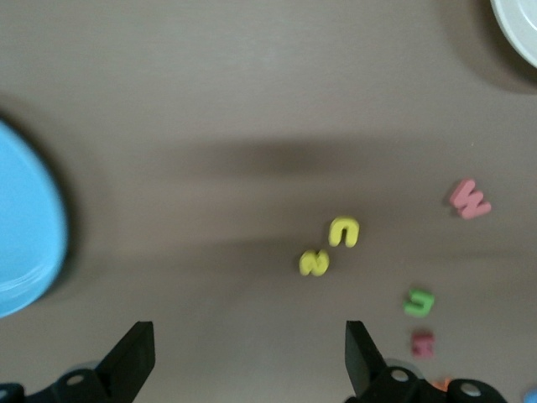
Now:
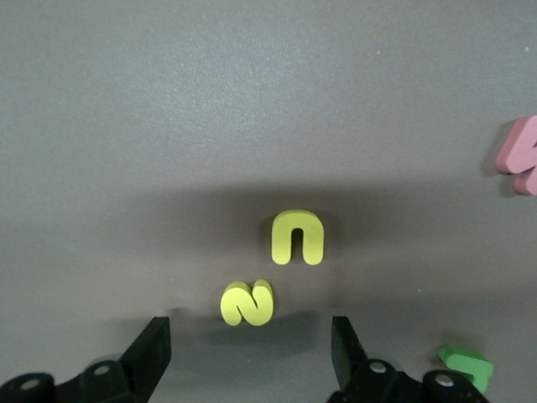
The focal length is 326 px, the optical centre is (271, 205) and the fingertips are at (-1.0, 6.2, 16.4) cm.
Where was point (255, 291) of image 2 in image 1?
[319, 258]
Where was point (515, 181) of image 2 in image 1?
[457, 211]
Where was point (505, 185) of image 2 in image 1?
[453, 211]
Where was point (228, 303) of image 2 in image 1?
[304, 264]
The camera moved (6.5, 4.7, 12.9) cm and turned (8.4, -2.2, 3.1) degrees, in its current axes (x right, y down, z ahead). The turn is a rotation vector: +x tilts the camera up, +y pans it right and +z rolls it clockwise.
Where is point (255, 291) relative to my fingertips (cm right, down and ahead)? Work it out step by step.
Match in image 1: (319, 258)
Lens distortion: small
Without the rotation = (319, 258) rotated by (-8.4, 2.2, -3.1) degrees = (338, 306)
Parallax in x = 338 − 255 = 83 px
Pixels from centre = 338 − 271 = 67 px
Depth = (focal length × move right − pixels from centre × move ahead) / parallax = (326 × 6.5 − 67 × 12.9) / 83 = (2119 − 864.3) / 83 = 1254.7 / 83 = 15.1 cm
Right of the camera = (x − centre x) × depth / focal length = (255 − 271) × 15.1 / 326 = -0.7 cm
Down from the camera = (y − centre y) × depth / focal length = (291 − 205) × 15.1 / 326 = 4.0 cm
From the fingertips = (right, down, depth) − fingertips = (-0.7, 4.0, 15.1) − (-1.0, 6.2, 16.4) = (0.3, -2.2, -1.3) cm
Between the fingers? no
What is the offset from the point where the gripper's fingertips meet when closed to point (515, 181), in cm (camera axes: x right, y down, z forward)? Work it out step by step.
Match in image 1: (457, 211)
Lens distortion: small
Without the rotation = (457, 211) rotated by (-8.4, 2.2, -3.1) degrees = (478, 249)
Parallax in y = 249 − 181 = 68 px
Pixels from centre = 249 − 205 = 44 px
Depth = (focal length × move down − pixels from centre × move ahead) / parallax = (326 × 4.7 − 44 × 12.9) / 68 = (1532.2 − 567.6) / 68 = 964.6 / 68 = 14.2 cm
Right of the camera ≈ 10.8 cm
Down from the camera ≈ -1.0 cm
From the fingertips = (right, down, depth) − fingertips = (10.8, -1.0, 14.2) − (-1.0, 6.2, 16.4) = (11.8, -7.2, -2.2) cm
Between the fingers? no
